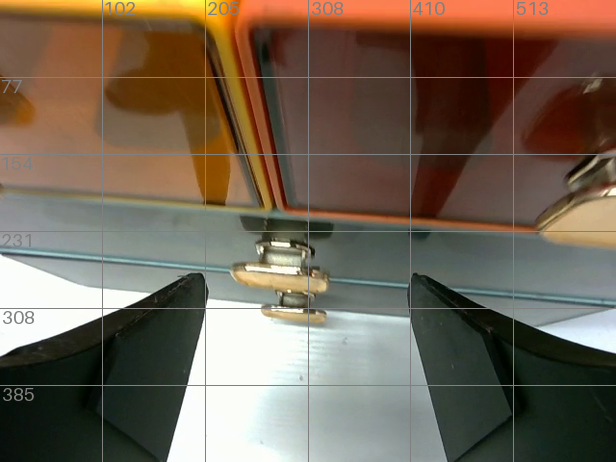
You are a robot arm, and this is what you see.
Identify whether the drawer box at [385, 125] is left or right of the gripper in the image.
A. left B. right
B
